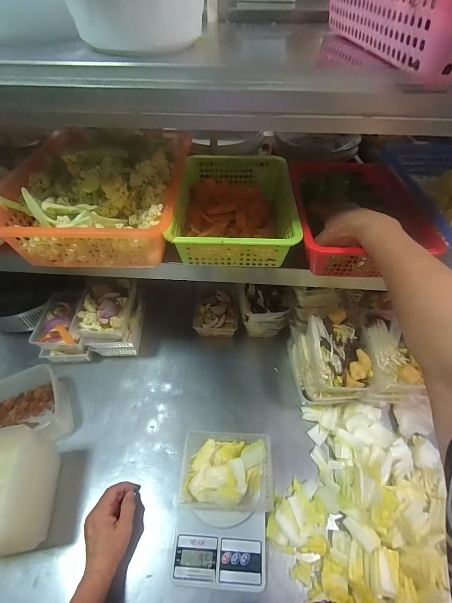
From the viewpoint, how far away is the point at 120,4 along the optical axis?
25.8cm

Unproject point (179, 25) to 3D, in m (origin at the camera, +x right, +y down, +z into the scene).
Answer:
(-0.047, -0.277, 0.289)

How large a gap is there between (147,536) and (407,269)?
596mm

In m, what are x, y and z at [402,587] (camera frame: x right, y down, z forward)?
(0.277, 0.446, 0.451)

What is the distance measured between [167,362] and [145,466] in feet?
0.783

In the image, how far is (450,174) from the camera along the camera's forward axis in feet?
1.731

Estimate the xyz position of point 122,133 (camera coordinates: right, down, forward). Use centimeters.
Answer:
(-19.5, -31.6, 54.5)

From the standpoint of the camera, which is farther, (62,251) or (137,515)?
(137,515)

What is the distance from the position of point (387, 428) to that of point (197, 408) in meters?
0.425

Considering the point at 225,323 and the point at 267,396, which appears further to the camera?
the point at 225,323

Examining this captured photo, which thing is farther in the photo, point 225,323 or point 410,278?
point 225,323

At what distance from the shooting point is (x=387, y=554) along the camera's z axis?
47.2 cm

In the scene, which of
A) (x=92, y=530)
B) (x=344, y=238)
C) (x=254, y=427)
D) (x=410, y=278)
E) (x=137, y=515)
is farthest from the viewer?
(x=254, y=427)

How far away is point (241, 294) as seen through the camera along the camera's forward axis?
671 mm

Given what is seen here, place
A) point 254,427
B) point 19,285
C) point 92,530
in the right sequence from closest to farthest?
point 92,530 < point 254,427 < point 19,285

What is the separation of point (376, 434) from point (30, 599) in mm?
665

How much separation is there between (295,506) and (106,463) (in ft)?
1.219

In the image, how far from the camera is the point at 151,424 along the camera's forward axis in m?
0.630

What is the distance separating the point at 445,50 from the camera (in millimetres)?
210

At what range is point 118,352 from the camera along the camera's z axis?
2.343 ft

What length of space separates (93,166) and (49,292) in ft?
1.499

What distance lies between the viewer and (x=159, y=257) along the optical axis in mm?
451

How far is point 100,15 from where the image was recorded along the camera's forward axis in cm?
26.8
